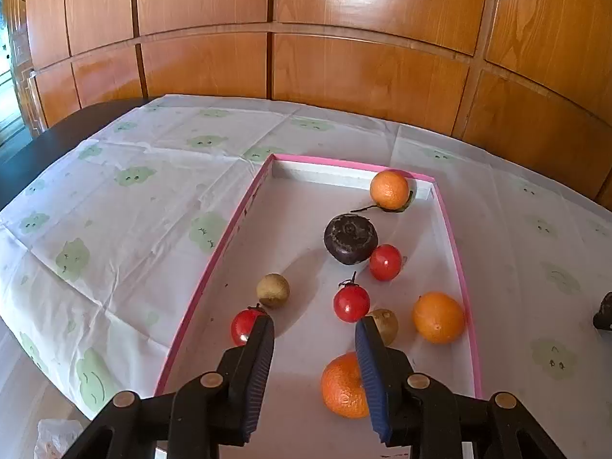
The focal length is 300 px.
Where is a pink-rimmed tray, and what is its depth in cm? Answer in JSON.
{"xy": [303, 448], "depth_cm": 14.5}
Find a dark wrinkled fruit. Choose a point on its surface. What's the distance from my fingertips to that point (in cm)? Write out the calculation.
Where the fingertips would meet: at (312, 322), depth ≈ 13.1 cm
Dark wrinkled fruit: at (348, 236), depth ≈ 23.7 cm
Forward = object depth - fingertip depth = 23.7 - 13.1 = 10.6 cm
Right of the fingertips ≈ 2.9 cm
Down from the fingertips ≈ -4.2 cm
Distance = √(forward² + right² + down²) = √(10.6² + 2.9² + (-4.2)²) = 11.8 cm
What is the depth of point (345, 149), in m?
0.394
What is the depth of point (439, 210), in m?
0.275
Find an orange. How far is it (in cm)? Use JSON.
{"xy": [343, 391], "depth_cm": 14.3}
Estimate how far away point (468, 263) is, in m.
0.262
